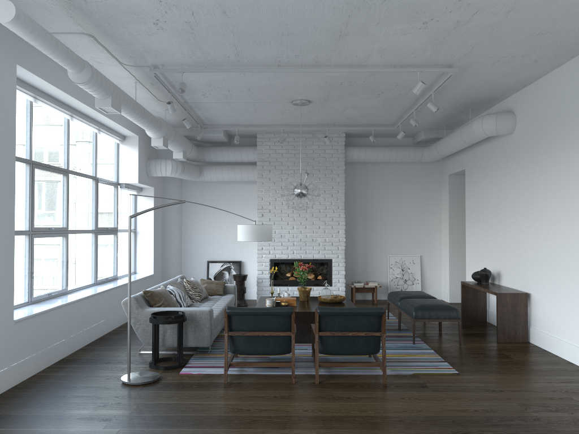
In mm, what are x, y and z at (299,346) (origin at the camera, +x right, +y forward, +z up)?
(119, 6010, -1548)

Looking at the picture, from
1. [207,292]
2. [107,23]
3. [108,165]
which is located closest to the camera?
[107,23]

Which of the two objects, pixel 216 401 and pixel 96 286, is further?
pixel 96 286

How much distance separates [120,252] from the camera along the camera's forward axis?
35.3m

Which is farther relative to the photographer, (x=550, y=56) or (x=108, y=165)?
(x=108, y=165)

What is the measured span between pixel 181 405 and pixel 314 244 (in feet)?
18.4

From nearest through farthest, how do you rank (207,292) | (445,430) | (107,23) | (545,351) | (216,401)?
(445,430)
(216,401)
(107,23)
(545,351)
(207,292)

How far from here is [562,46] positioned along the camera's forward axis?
4947mm

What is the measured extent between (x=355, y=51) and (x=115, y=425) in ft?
13.2

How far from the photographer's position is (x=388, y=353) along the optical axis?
5657 millimetres

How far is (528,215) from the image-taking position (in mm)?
6323

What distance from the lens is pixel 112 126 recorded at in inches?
293

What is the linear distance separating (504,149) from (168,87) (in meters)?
4.66

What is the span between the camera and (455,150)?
8.22 metres

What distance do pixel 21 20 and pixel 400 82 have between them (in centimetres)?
425

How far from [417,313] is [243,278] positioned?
3.83 m

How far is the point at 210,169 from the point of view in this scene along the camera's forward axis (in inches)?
376

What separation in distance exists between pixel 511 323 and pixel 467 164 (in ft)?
10.5

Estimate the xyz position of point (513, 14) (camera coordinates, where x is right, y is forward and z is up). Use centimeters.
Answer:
(188, 422, 170)

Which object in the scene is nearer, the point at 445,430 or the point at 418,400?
the point at 445,430

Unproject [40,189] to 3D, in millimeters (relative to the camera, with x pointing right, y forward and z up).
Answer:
(-14581, 29421, 1609)

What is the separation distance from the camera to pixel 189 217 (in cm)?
1001

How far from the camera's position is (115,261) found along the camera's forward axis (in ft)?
67.2
